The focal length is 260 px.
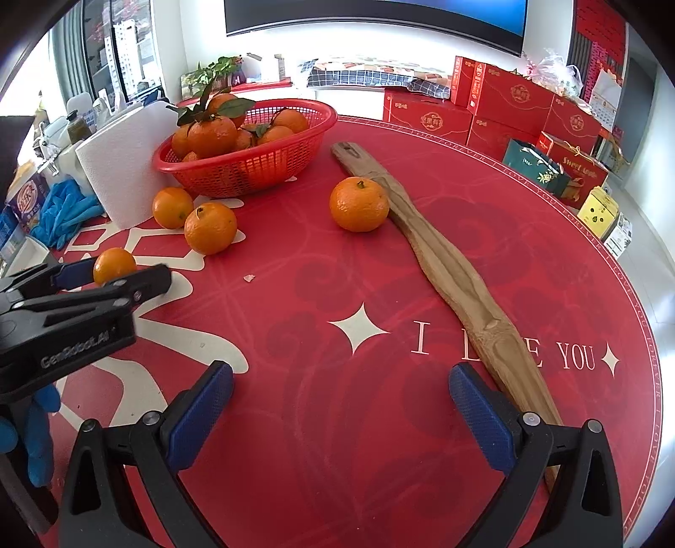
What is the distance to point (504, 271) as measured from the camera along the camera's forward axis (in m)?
0.15

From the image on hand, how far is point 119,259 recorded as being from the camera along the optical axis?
12.5 centimetres

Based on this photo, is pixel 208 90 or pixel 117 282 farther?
pixel 208 90

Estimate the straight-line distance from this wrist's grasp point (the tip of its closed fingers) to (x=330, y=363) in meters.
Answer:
0.01

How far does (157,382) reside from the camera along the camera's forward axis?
0.11m

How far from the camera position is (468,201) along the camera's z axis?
0.20 metres

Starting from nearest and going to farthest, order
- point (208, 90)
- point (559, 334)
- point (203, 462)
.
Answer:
point (203, 462), point (559, 334), point (208, 90)

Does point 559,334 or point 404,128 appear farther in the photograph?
point 404,128

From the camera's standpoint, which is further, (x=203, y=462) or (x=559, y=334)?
(x=559, y=334)

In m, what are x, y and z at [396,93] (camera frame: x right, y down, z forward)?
(0.284, -0.984, 1.028)

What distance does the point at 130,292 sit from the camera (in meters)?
0.10

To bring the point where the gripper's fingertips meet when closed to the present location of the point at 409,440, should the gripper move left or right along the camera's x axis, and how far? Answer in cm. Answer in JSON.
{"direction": "right", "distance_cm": 2.9}

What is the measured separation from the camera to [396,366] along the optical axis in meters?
0.12

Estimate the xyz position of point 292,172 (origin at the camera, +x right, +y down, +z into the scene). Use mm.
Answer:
(-38, -94, 194)

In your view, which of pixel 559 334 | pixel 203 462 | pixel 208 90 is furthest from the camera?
pixel 208 90

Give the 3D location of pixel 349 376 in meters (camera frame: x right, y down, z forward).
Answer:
(0.004, 0.041, 0.114)

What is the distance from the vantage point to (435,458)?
0.09 meters

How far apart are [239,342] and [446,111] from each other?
51.78 inches

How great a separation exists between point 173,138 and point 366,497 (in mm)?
298

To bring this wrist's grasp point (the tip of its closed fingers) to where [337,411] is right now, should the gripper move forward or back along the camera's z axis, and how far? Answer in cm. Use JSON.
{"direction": "back", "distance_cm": 2.5}

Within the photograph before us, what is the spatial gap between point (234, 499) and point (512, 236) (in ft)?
0.81

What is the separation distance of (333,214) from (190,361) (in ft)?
0.40

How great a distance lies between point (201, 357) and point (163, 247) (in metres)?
0.10

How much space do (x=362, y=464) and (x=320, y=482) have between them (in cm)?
1.9

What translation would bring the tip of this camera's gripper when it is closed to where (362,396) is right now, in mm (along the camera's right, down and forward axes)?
(9, 12, -21)

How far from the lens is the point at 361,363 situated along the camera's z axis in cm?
11.8

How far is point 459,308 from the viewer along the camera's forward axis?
0.13m
